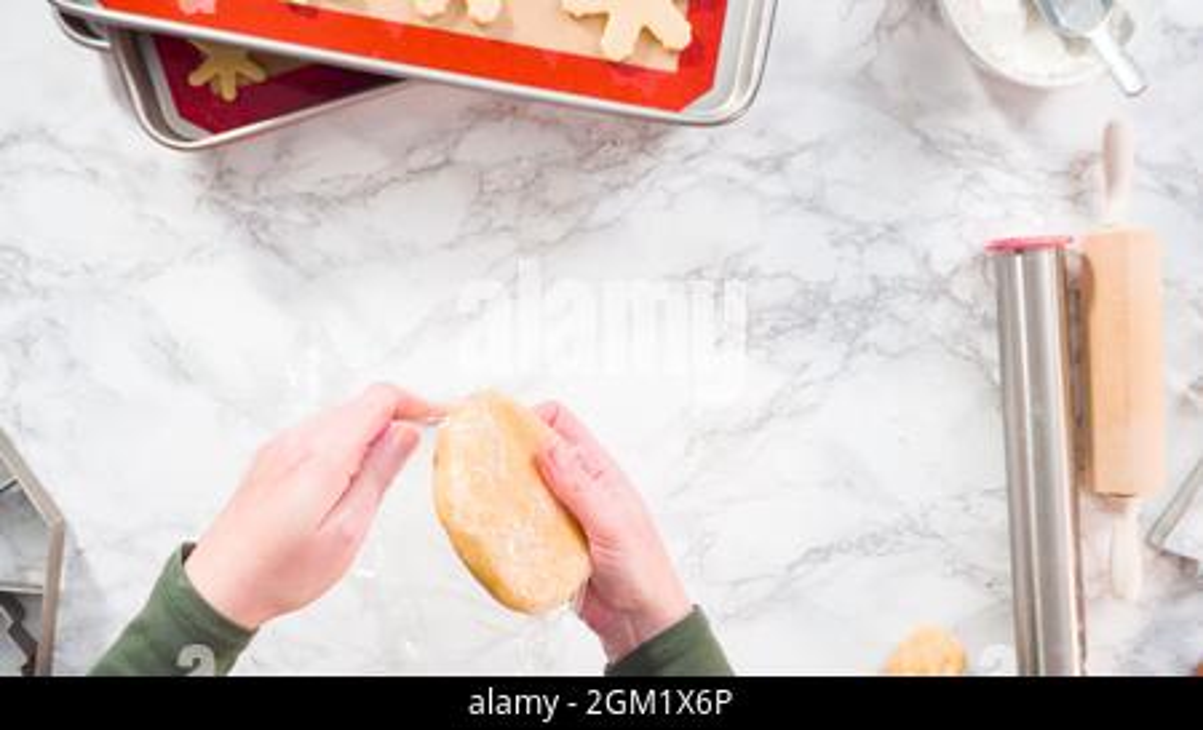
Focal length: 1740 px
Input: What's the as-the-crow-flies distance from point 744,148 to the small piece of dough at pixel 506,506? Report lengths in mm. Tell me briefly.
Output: Estimated: 270 mm.
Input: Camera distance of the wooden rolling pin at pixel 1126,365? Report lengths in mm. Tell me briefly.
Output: 1056 mm, roughly.
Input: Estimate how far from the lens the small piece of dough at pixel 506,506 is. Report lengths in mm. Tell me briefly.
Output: Roughly 1029 mm.
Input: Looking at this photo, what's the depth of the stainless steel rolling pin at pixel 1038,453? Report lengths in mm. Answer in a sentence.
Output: That's 1069 mm.
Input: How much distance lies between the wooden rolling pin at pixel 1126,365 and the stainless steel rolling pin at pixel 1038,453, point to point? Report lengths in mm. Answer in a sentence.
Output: I'd say 75 mm.
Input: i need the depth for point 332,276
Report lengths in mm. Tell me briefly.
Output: Somewhere near 1090 mm.
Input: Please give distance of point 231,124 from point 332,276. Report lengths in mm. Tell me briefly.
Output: Straight line: 112 mm.
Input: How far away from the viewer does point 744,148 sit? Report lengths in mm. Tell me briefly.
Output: About 1091 mm.
